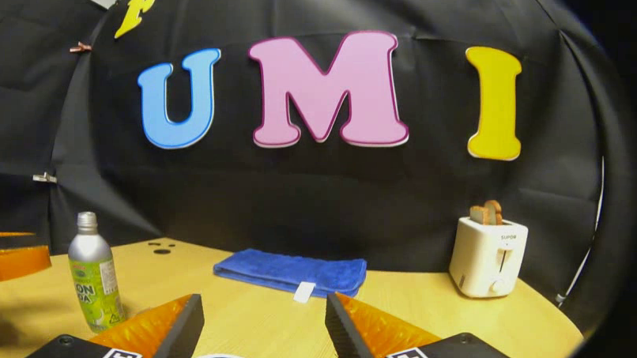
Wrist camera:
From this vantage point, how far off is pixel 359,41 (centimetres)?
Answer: 56.6 centimetres
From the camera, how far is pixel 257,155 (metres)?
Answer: 0.672 metres
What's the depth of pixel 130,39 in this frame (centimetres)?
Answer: 72.9 centimetres
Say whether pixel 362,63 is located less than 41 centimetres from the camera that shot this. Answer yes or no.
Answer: No
